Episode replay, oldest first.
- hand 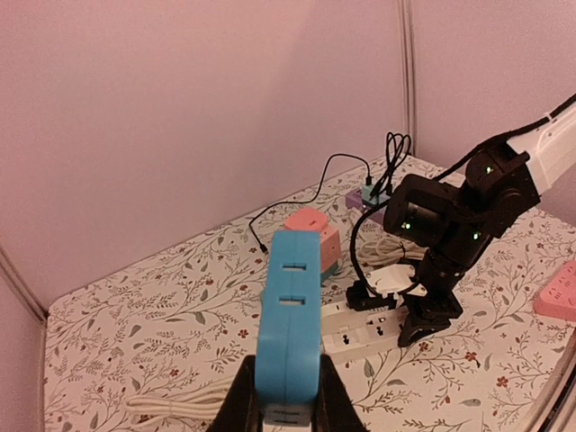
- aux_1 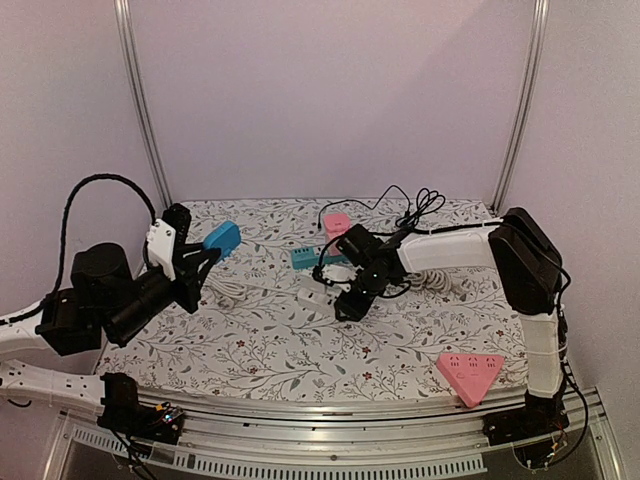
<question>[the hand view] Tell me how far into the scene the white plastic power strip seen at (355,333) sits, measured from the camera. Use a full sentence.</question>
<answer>The z-distance from the camera to the white plastic power strip seen at (355,333) is 40.3cm.</answer>
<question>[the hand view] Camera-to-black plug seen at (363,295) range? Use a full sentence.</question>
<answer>The camera's distance to the black plug seen at (363,295) comes out to 34.9cm.</answer>
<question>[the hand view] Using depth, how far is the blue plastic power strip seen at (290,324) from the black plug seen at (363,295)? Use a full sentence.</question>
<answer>The actual distance between the blue plastic power strip seen at (290,324) and the black plug seen at (363,295) is close to 29.5cm.</answer>
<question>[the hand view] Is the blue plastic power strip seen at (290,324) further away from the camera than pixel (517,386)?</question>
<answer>No</answer>
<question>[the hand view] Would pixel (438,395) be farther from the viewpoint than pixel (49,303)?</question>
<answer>No</answer>
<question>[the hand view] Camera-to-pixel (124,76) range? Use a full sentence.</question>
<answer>The range from the camera to pixel (124,76) is 49.6cm.</answer>
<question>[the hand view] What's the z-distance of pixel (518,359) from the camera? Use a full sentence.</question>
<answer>Pixel (518,359) has a depth from the camera of 31.7cm.</answer>
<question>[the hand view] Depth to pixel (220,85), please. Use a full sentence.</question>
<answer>Along the camera's viewing axis, pixel (220,85) is 60.4cm out.</answer>
